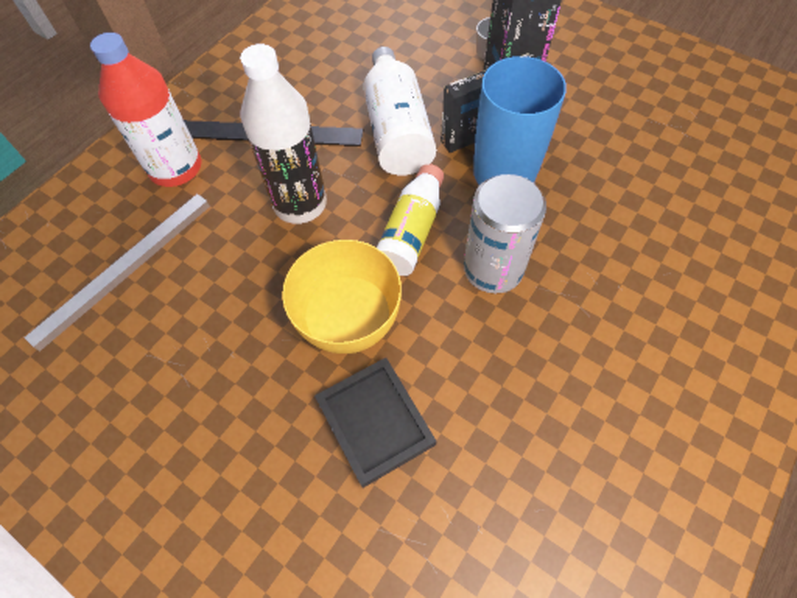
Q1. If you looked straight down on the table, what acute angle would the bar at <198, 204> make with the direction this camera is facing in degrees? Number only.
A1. 41

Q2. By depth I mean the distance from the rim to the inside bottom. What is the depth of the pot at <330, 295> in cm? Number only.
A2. 5.3

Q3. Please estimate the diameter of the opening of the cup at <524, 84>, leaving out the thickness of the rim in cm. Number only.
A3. 8.0

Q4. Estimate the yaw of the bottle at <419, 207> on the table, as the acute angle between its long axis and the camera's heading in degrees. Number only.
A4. 22

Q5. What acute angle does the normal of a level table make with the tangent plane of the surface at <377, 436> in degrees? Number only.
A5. 90

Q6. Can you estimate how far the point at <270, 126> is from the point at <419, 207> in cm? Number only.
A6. 17.5

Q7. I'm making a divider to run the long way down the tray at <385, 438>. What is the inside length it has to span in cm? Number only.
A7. 8.1

